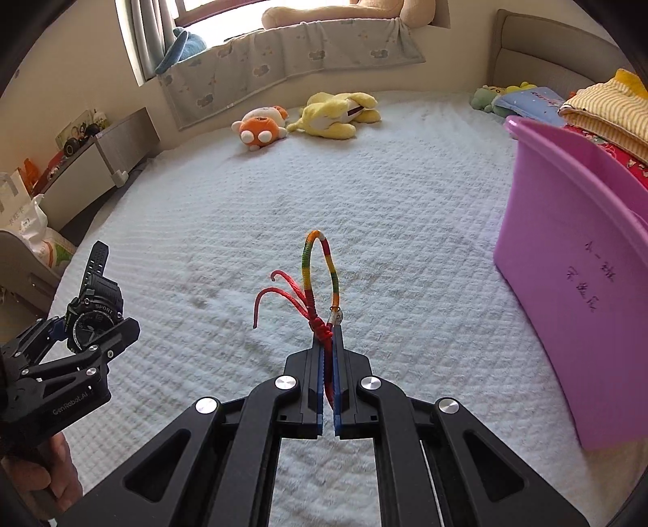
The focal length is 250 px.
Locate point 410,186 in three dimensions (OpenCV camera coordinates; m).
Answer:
(0.147, -0.157, 0.395)

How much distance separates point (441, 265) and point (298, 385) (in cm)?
26.2

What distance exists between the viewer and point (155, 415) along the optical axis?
0.679ft

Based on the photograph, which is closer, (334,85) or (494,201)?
(494,201)

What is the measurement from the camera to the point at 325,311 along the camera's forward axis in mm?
268

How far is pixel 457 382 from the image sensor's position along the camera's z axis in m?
0.20

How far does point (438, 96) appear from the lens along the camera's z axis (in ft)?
2.69

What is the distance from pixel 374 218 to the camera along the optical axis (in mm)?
354

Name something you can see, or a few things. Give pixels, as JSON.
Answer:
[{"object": "purple plastic bin", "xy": [575, 260]}]

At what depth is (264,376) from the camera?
8.99 inches

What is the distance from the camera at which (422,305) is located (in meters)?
0.26

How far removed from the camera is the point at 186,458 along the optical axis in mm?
43

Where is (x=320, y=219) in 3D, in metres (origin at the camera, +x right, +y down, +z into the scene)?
(-0.008, -0.086, 0.369)

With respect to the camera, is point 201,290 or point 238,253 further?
point 238,253

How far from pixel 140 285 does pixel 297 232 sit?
29.0 cm

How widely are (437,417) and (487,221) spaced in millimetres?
363

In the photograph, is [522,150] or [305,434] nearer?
[305,434]

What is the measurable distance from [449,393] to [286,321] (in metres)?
0.18
